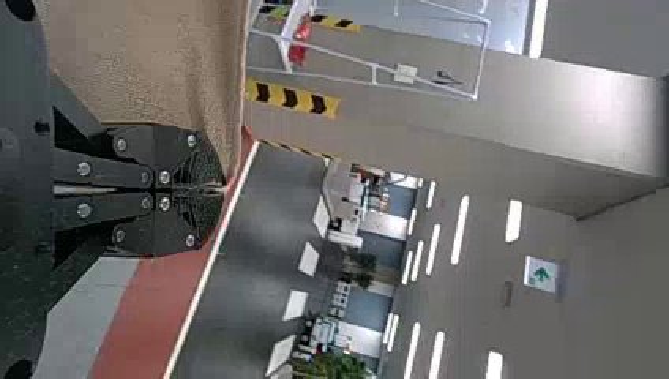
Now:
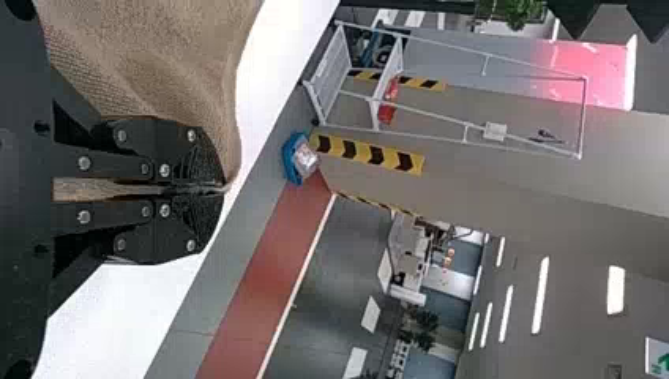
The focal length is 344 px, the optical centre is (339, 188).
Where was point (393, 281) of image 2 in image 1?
[331, 227]
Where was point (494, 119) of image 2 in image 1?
[406, 61]
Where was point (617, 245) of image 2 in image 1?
[511, 181]
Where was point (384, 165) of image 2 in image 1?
[298, 108]
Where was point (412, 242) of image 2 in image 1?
[348, 188]
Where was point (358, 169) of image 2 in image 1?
[274, 113]
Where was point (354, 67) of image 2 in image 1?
[266, 2]
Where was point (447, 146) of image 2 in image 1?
[359, 88]
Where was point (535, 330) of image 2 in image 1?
[454, 262]
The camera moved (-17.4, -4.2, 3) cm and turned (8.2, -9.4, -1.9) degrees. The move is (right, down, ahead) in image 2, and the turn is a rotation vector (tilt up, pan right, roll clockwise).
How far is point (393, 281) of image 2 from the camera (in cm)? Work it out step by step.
Match in image 1: (331, 227)
Lens distortion: small
Without the rotation = (331, 227) rotated by (-8.2, 9.4, 1.9) degrees = (386, 279)
Disparity in x = 386 - 393 = -7 px, too small to triangulate
Estimated depth: about 874.3 cm
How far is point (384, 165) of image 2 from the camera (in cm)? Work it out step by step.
Match in image 1: (298, 108)
Lens distortion: small
Without the rotation = (298, 108) rotated by (-8.2, 9.4, 1.9) degrees = (357, 159)
Disparity in x = 357 - 384 = -27 px
Pixels from centre = 357 - 339 = 18 px
Depth = (focal length * move right - pixels from centre * move ahead) / disparity = (344 * (-17.4) - 18 * 3) / (-27) = (-5985.6 - 54) / (-27) = -6039.6 / (-27) = 223.7 cm
